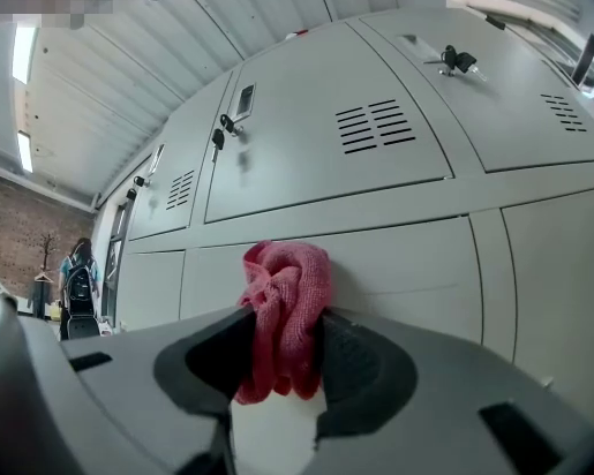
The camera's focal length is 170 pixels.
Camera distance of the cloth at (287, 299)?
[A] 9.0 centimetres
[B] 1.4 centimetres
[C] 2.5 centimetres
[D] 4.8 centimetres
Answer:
A
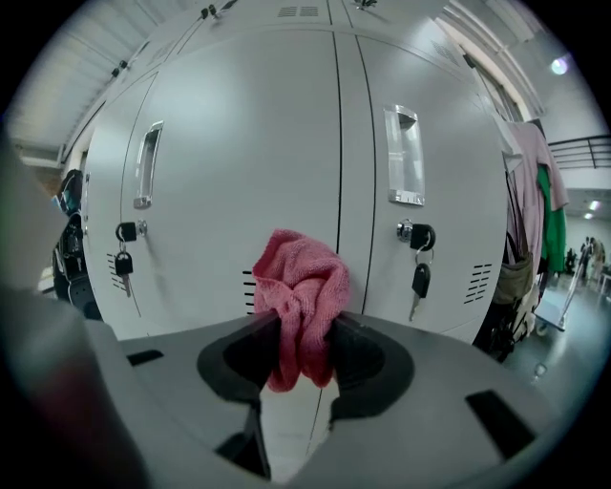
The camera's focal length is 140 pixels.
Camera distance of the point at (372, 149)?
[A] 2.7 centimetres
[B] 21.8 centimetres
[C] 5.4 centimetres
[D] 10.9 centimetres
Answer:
D
